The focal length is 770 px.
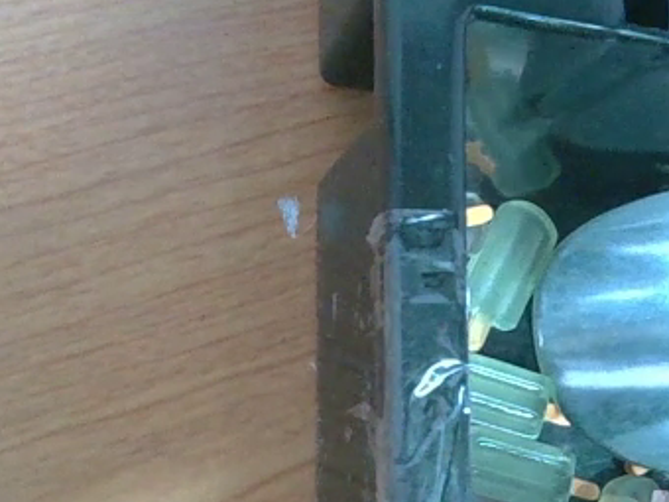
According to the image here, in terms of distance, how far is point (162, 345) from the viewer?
0.500 feet

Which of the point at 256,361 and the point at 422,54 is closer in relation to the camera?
the point at 422,54

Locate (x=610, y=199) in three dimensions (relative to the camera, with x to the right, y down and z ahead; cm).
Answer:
(6.4, -1.2, 17.4)

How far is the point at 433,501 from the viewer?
8.4 centimetres

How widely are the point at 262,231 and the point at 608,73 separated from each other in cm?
7.7

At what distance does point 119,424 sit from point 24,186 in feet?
0.156

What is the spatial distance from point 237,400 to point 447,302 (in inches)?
3.02

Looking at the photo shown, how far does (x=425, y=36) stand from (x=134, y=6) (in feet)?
0.291

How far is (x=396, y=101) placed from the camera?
9.1 centimetres

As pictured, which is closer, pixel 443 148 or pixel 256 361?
pixel 443 148

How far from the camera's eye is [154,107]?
16.0 cm

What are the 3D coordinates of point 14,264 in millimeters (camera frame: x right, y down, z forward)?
(-58, 3, 149)

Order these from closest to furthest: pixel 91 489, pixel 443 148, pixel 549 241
1. pixel 443 148
2. pixel 91 489
3. pixel 549 241

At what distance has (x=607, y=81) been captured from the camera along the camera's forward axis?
0.114 m

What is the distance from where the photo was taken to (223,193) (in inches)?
6.33

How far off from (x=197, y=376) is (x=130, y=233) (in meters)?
0.030

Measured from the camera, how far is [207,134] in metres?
0.162

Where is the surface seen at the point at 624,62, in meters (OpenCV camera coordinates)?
(0.041, -0.027, 0.107)

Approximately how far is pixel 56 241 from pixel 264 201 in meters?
0.040

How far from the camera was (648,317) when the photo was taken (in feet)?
0.471

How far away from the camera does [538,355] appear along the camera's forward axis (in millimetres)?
165

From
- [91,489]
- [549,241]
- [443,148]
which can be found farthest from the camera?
[549,241]

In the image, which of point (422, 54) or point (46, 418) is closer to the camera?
point (422, 54)
